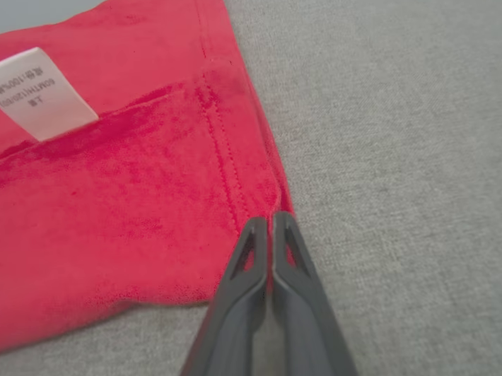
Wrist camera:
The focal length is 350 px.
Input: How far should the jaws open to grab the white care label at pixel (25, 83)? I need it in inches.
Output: 1.3
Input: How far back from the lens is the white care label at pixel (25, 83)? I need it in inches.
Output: 4.5
